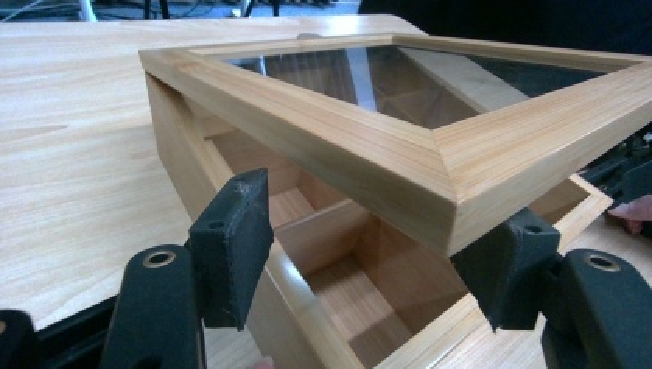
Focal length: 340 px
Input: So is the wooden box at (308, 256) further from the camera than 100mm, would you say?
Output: yes
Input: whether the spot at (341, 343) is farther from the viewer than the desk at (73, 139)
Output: no
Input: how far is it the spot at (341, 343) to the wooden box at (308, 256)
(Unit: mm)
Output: About 74mm.
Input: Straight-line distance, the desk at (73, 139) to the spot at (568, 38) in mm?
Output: It comes to 1318mm.
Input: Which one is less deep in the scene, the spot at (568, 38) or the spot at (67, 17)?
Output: Should be the spot at (568, 38).
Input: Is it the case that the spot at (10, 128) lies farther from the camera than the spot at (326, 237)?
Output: yes
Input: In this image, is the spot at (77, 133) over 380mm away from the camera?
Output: no
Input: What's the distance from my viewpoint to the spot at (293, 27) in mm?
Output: Roughly 506mm.
